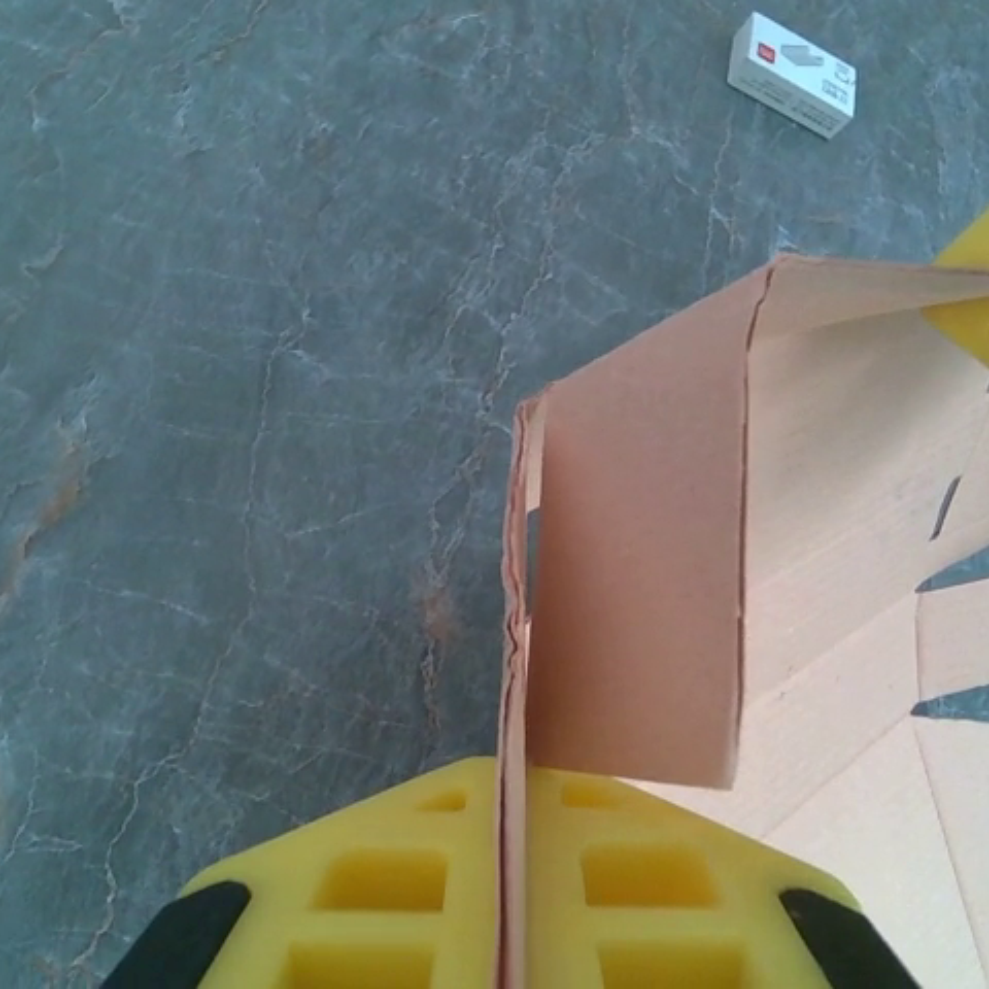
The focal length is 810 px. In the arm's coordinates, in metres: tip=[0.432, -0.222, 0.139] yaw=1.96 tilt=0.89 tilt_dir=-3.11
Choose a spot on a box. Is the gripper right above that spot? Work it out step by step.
Box: at (783, 71)
Going straight down, the gripper lands at: (323, 801)
Gap right in the picture ≈ 0.166 m
Gap up in the picture ≈ 0.284 m
Picture right, in the arm's axes = (cos(yaw), sin(yaw)) = (cos(1.96), sin(1.96)) = (-0.379, 0.925)
Picture up, in the arm's axes = (-sin(yaw), cos(yaw)) = (-0.925, -0.379)
Move = gap right * picture right + gap up * picture up = 0.166 * (-0.379, 0.925) + 0.284 * (-0.925, -0.379) = (-0.326, 0.046) m
Target = tip + move = (0.432, -0.222) + (-0.326, 0.046) = (0.106, -0.176) m
Distance to move = sqrt((-0.326)^2 + 0.046^2) = 0.329 m
Lined up (within 0.02 m)? 0.329 >= 0.02, so no
